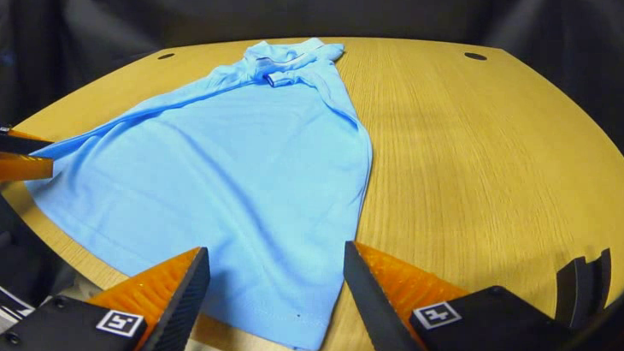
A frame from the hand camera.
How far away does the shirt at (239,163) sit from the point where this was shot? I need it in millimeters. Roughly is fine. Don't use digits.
Two hundred fifty-four millimetres.

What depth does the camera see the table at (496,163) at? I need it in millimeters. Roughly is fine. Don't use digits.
Two hundred thirty-two millimetres.

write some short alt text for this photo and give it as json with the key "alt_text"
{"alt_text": "light blue garment laid on a wood-look table in front of orange and black gripper fingers"}

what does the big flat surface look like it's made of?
it looks like wood, or something with a wood-grain finish.

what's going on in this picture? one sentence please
a light blue piece of clothing is spread out on a wood-look table, with black and orange gripper fingers in the foreground.

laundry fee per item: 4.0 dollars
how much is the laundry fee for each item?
4.0 dollars

